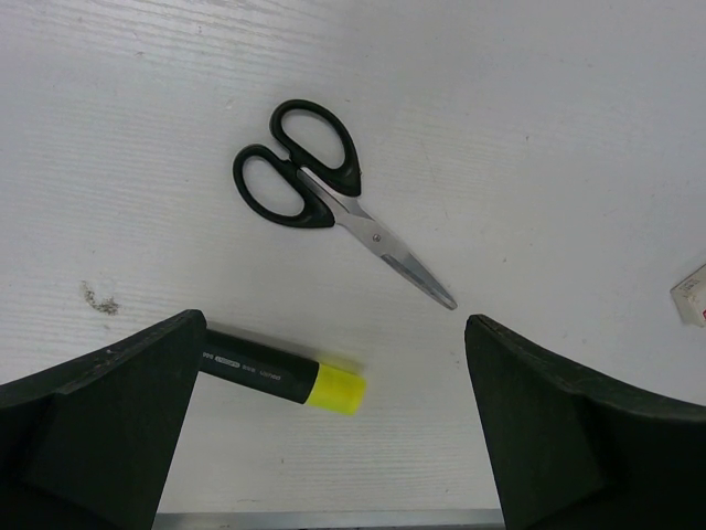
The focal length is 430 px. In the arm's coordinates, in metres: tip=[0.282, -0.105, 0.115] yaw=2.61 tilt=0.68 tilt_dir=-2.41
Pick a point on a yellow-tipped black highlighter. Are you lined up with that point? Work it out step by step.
Yellow-tipped black highlighter: at (300, 380)
Going straight down, the gripper lands at: (296, 259)
Offset right in the picture ≈ -0.001 m
Offset up in the picture ≈ -0.069 m
Picture right, in the arm's axes = (cos(yaw), sin(yaw)) = (cos(2.61), sin(2.61)) = (-0.862, 0.507)
Picture up, in the arm's axes = (-sin(yaw), cos(yaw)) = (-0.507, -0.862)
Move = offset right × picture right + offset up × picture up = -0.001 × (-0.862, 0.507) + (-0.069) × (-0.507, -0.862) = (0.036, 0.059) m
New position = tip + move = (0.282, -0.105) + (0.036, 0.059) = (0.318, -0.046) m
Distance to move = √(0.036² + 0.059²) = 0.069 m
Lined up (within 0.02 m)? 0.069 ≥ 0.02, so no
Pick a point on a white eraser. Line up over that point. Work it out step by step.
White eraser: at (690, 293)
Going straight down, the gripper lands at: (296, 259)
Offset right in the picture ≈ 0.267 m
Offset up in the picture ≈ -0.032 m
Picture right, in the arm's axes = (cos(yaw), sin(yaw)) = (cos(2.61), sin(2.61)) = (-0.862, 0.507)
Picture up, in the arm's axes = (-sin(yaw), cos(yaw)) = (-0.507, -0.862)
Move = offset right × picture right + offset up × picture up = 0.267 × (-0.862, 0.507) + (-0.032) × (-0.507, -0.862) = (-0.214, 0.163) m
New position = tip + move = (0.282, -0.105) + (-0.214, 0.163) = (0.068, 0.058) m
Distance to move = √((-0.214)² + 0.163²) = 0.269 m
Lined up to begin with (within 0.02 m)? 0.269 ≥ 0.02, so no
